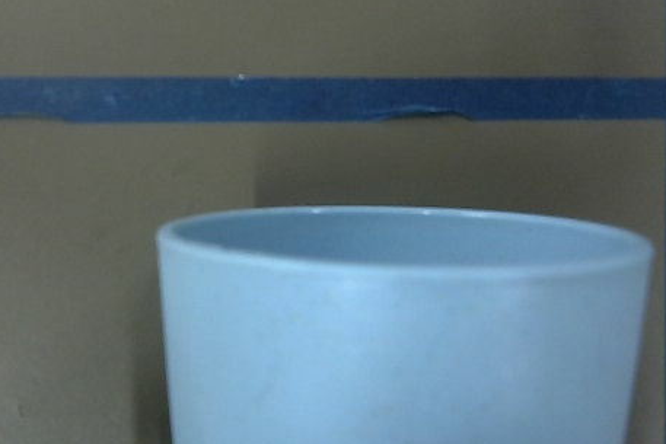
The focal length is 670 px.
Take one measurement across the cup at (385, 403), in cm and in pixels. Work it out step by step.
Physical span ≈ 8.0 cm
Edges: (169, 403), (628, 403)
Span in the image = 628 − 169 = 459 px
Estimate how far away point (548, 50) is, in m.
0.16
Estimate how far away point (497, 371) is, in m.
0.09
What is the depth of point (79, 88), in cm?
14.6
